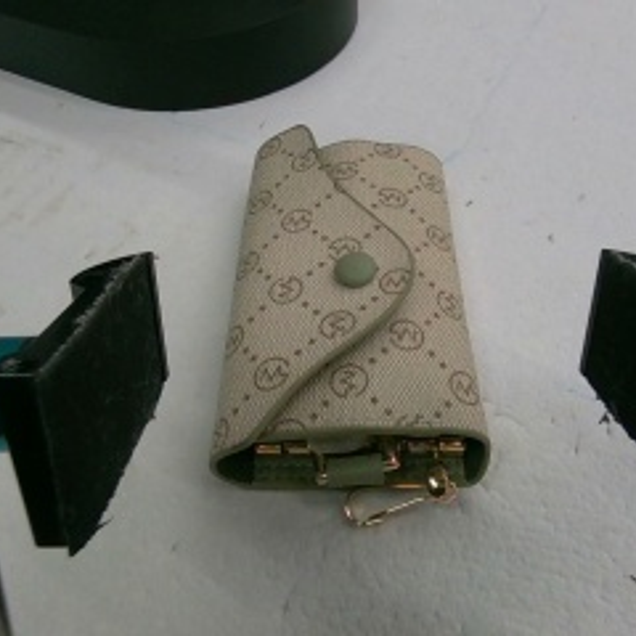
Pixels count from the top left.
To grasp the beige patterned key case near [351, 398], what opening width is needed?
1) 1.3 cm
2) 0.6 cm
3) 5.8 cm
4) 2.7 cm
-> 3
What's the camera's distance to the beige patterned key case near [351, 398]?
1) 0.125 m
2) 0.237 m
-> 1
